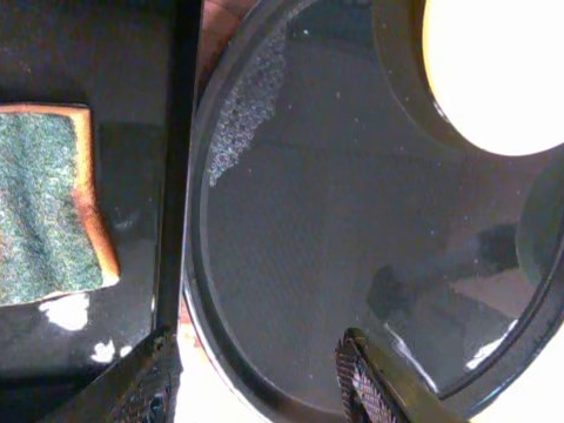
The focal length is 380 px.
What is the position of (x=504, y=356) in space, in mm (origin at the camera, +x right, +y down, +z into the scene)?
(198, 130, 350)

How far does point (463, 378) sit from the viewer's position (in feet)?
1.105

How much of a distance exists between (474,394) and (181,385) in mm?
254

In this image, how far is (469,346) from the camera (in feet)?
1.091

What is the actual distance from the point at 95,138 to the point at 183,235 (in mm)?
69

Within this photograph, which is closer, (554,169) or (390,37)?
(390,37)

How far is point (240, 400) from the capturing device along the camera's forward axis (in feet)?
0.780

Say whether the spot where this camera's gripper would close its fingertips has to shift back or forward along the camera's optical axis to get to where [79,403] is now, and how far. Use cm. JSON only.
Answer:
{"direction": "back", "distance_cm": 3.8}

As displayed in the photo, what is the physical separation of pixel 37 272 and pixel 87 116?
77mm

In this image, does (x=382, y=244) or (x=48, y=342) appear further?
(x=382, y=244)

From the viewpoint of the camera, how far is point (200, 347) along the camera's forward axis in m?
0.236

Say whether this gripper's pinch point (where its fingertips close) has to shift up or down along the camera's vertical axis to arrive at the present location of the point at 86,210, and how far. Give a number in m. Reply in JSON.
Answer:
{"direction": "up", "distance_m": 0.034}

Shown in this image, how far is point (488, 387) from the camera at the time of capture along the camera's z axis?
0.342 m

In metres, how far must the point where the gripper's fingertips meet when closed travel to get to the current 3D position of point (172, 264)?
0.134

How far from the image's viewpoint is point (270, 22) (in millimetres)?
215

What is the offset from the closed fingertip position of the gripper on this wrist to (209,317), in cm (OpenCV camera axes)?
(-3.7, 3.0, 13.3)

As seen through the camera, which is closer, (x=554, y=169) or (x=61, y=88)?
(x=61, y=88)

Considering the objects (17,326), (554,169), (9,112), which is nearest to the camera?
(9,112)

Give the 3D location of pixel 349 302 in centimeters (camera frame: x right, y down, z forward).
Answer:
(4.8, 6.5, 27.5)

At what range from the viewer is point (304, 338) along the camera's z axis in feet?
0.870

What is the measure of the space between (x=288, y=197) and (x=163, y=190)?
77 mm

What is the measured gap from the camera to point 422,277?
298mm

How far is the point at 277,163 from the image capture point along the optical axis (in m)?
0.235

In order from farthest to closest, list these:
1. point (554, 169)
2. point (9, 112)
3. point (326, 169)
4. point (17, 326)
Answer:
point (554, 169)
point (326, 169)
point (17, 326)
point (9, 112)

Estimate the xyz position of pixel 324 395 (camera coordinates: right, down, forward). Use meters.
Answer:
(0.031, 0.135, 0.281)

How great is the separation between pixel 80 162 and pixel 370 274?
0.201 meters

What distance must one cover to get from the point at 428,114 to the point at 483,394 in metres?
0.247
